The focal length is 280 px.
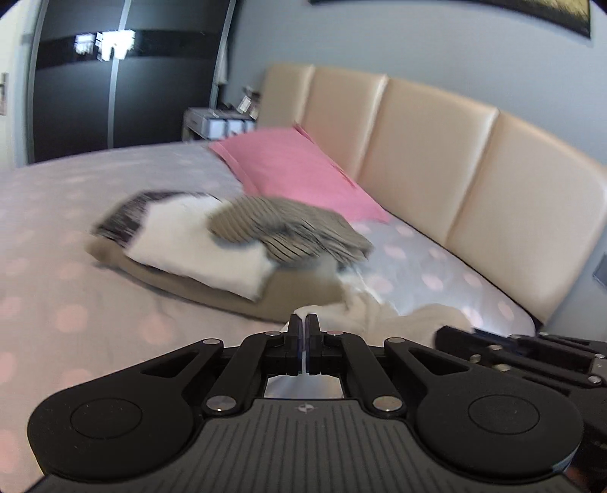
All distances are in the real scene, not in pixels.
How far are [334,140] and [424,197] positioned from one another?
1.737ft

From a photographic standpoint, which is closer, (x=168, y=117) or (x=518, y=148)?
(x=518, y=148)

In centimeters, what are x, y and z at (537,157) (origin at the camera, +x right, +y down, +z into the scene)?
(70.0, -28.9, 60.2)

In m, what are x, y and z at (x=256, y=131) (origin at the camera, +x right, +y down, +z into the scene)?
(-0.231, -0.562, 1.204)

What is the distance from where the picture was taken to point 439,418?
5.0 centimetres

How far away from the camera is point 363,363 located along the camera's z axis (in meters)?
0.079

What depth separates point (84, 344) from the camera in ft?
1.138

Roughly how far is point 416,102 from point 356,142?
339 millimetres

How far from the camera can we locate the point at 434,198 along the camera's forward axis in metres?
0.945

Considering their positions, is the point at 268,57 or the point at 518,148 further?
the point at 268,57

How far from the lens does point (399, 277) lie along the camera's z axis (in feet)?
2.373

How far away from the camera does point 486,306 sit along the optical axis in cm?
68.9

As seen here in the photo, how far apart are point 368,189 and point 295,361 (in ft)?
3.799

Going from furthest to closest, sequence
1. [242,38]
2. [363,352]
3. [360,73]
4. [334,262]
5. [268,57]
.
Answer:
[242,38] > [268,57] > [360,73] > [334,262] > [363,352]

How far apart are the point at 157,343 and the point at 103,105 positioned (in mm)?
2286

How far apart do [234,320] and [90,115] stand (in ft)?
7.587

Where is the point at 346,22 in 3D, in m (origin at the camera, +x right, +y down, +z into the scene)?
(0.213, -1.235, 1.122)

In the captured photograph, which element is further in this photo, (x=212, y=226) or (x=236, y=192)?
(x=236, y=192)

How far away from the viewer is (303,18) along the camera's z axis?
133.4cm

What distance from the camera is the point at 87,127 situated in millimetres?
1613

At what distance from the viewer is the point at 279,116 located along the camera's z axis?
153.6 centimetres

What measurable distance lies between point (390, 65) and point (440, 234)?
792mm

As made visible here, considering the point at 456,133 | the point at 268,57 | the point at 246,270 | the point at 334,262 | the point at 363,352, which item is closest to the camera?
the point at 363,352
